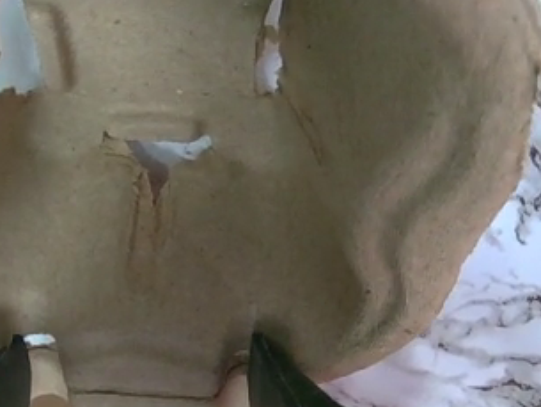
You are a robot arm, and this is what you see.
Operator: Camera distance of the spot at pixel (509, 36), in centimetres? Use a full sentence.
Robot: The range from the camera to the spot at pixel (509, 36) is 8.3 centimetres.
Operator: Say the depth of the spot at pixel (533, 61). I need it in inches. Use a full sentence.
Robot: In this image, the depth of the spot at pixel (533, 61) is roughly 3.4 inches.
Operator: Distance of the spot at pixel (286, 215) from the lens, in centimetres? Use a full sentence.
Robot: Measured from the camera, the spot at pixel (286, 215) is 14.3 centimetres away.
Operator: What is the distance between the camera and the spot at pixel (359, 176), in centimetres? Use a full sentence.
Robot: The camera sees the spot at pixel (359, 176) at a depth of 11.4 centimetres.
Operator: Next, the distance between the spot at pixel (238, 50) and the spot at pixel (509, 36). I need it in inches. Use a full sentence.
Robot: The direct distance between the spot at pixel (238, 50) and the spot at pixel (509, 36) works out to 2.3 inches.
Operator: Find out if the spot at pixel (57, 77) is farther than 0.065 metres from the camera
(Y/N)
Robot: Y.
